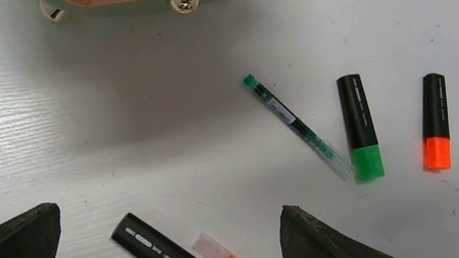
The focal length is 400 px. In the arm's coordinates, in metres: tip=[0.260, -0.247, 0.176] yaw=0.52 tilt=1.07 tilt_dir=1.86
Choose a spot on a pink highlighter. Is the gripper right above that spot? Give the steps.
Pink highlighter: pixel (134, 235)
Going straight down, the gripper lands at: (92, 218)
Error right in the image ≈ 0.030 m
Error up in the image ≈ -0.012 m
Image right, in the arm's axes = (cos(yaw), sin(yaw)) = (cos(0.52), sin(0.52)) = (0.868, 0.497)
Image up, in the arm's axes = (-sin(yaw), cos(yaw)) = (-0.497, 0.868)
Move = error right × image right + error up × image up = 0.030 × (0.868, 0.497) + (-0.012) × (-0.497, 0.868) = (0.032, 0.004) m
New position = tip + move = (0.260, -0.247) + (0.032, 0.004) = (0.292, -0.243) m
Length of the move = √(0.032² + 0.004²) = 0.032 m
Lined up (within 0.02 m)? 0.032 ≥ 0.02, so no
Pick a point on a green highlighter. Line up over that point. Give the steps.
Green highlighter: pixel (361, 132)
Going straight down, the gripper lands at: (92, 218)
Error right in the image ≈ 0.250 m
Error up in the image ≈ 0.085 m
Image right, in the arm's axes = (cos(yaw), sin(yaw)) = (cos(0.52), sin(0.52)) = (0.868, 0.497)
Image up, in the arm's axes = (-sin(yaw), cos(yaw)) = (-0.497, 0.868)
Move = error right × image right + error up × image up = 0.250 × (0.868, 0.497) + 0.085 × (-0.497, 0.868) = (0.175, 0.198) m
New position = tip + move = (0.260, -0.247) + (0.175, 0.198) = (0.435, -0.049) m
Length of the move = √(0.175² + 0.198²) = 0.264 m
Already lined up (within 0.02 m)? 0.264 ≥ 0.02, so no
